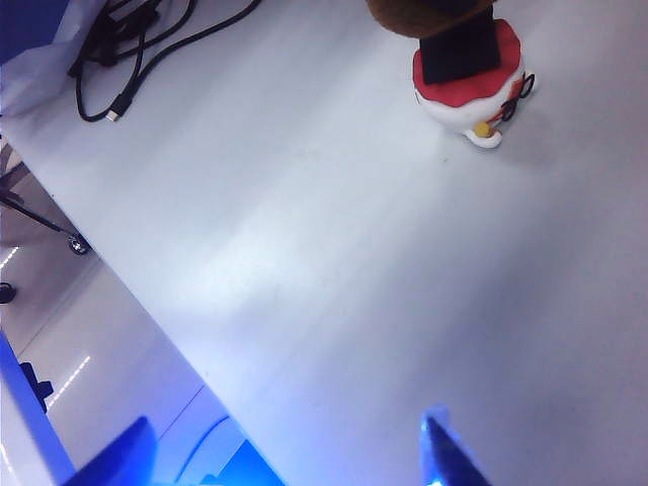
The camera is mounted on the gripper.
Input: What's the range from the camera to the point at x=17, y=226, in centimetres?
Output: 172.6 centimetres
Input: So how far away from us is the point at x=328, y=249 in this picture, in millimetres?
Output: 273 millimetres
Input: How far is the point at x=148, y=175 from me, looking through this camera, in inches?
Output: 14.3 inches
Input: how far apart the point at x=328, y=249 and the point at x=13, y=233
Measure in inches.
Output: 73.4 inches
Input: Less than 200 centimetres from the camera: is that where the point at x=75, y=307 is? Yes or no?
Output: yes
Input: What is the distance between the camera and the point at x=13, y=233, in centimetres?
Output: 172.0 centimetres
